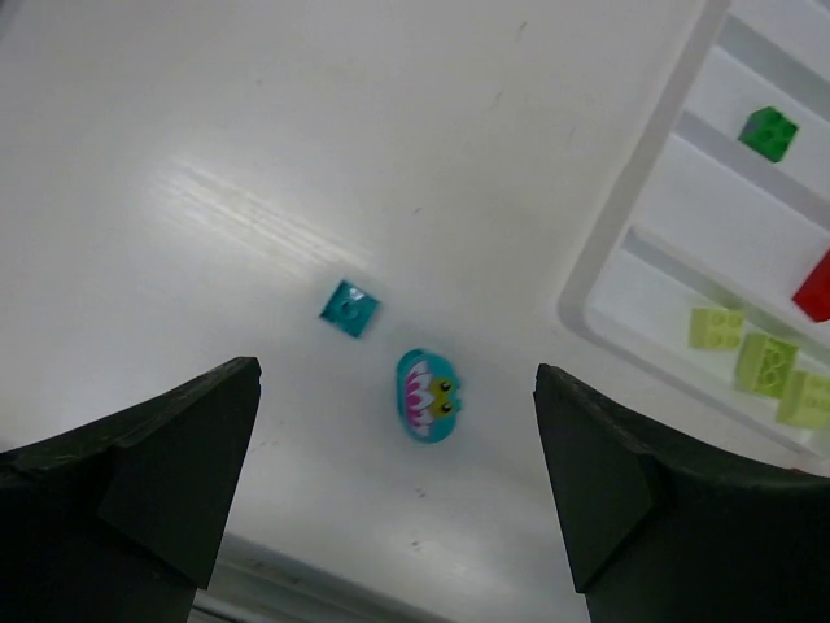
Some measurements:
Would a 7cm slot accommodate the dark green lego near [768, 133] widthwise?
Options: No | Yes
Yes
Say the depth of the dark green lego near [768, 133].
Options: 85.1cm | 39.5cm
39.5cm
